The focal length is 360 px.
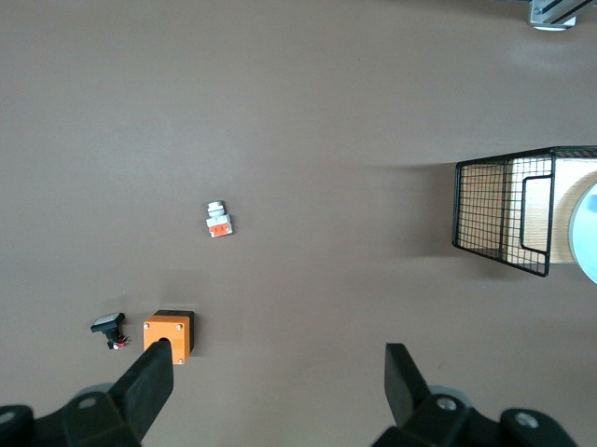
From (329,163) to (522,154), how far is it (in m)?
0.306

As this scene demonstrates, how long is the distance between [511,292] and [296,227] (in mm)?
436

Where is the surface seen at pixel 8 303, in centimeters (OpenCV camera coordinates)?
(-55.6, 14.4, 68.1)

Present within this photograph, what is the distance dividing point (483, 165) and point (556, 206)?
122mm

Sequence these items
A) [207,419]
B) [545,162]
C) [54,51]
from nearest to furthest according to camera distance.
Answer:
[545,162]
[54,51]
[207,419]

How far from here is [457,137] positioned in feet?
2.167

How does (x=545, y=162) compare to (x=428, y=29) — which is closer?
(x=545, y=162)

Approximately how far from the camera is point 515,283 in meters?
0.692

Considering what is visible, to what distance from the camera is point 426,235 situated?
680 mm

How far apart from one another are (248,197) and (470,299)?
467 millimetres

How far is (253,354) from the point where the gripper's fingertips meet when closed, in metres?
0.572

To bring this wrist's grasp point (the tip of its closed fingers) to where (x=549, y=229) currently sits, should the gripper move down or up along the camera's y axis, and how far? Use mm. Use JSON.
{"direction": "up", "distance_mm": 60}

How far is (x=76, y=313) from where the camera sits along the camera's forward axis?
686 millimetres

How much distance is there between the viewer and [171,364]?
0.501 ft

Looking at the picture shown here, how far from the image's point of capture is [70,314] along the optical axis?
2.250 feet

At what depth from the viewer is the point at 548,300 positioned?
0.697 meters

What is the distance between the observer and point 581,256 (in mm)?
507

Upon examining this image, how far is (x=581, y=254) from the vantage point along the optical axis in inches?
19.98

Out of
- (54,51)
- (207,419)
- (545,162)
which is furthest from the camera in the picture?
(207,419)

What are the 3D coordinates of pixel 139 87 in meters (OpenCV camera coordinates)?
(-0.290, -0.252, 0.642)

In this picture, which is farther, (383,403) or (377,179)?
(383,403)

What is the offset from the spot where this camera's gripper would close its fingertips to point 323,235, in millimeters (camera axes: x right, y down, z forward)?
(51, -48, 512)

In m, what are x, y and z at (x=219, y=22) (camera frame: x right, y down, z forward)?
(-0.144, -0.361, 0.632)

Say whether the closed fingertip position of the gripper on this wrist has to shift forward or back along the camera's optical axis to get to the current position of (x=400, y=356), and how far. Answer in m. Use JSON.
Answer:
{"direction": "back", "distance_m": 0.029}

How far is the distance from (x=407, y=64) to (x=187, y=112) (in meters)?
0.403

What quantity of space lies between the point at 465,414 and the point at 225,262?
60.9 cm
